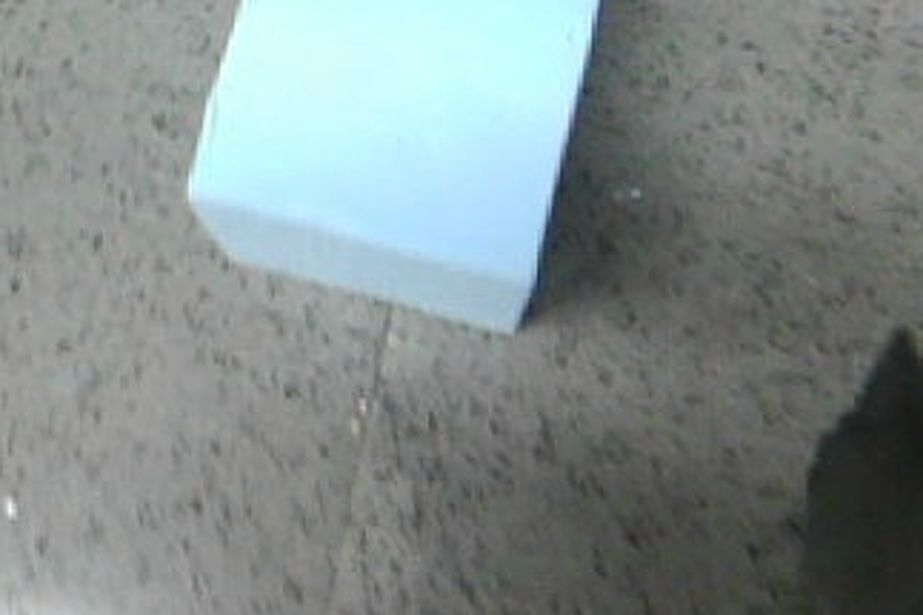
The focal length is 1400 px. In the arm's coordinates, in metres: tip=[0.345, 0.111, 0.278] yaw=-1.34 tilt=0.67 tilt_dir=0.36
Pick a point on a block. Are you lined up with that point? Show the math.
Block: pixel (410, 41)
Spot straight below the gripper: (420, 593)
Gap right in the picture ≈ 0.005 m
Gap up in the picture ≈ 0.087 m
Picture right, in the arm's axes = (cos(yaw), sin(yaw)) = (cos(-1.34), sin(-1.34)) = (0.229, -0.973)
Picture up, in the arm's axes = (-sin(yaw), cos(yaw)) = (0.973, 0.229)
Move = gap right · picture right + gap up · picture up = 0.005 · (0.229, -0.973) + 0.087 · (0.973, 0.229) = (0.086, 0.015) m
Target = tip + move = (0.345, 0.111) + (0.086, 0.015) = (0.431, 0.126) m
Length of the move = √(0.086² + 0.015²) = 0.087 m
Lined up (within 0.02 m)? 0.087 ≥ 0.02, so no
